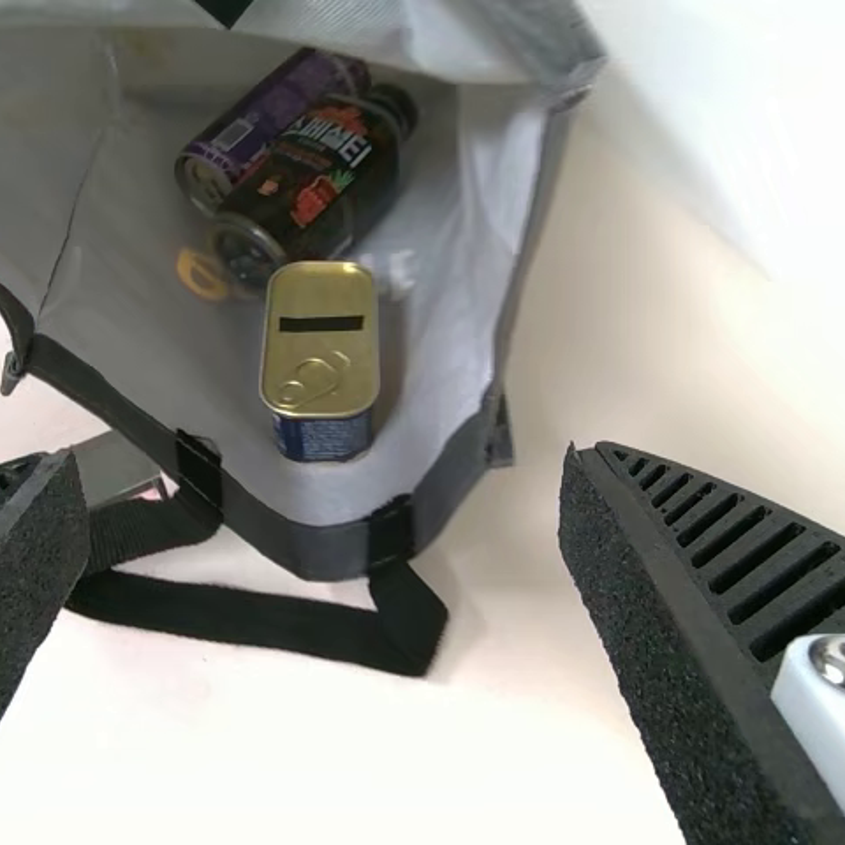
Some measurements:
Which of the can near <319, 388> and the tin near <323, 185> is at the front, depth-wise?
can
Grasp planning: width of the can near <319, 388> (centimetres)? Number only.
5.6
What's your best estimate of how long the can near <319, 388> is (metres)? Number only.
0.105
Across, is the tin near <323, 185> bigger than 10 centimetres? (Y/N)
N
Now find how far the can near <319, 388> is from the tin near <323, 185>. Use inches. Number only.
5.1
